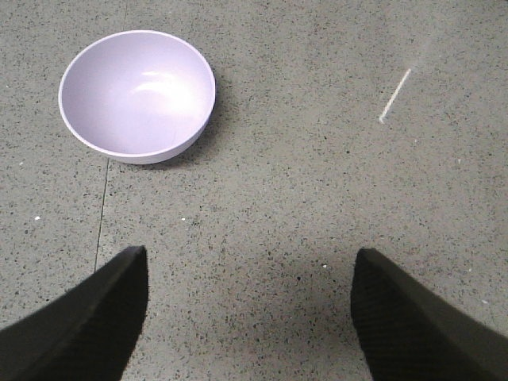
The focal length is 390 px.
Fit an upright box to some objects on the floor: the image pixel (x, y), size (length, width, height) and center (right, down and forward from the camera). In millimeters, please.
- light purple bowl: [141, 97]; [133, 126, 58]; [-102, -78, 370] mm

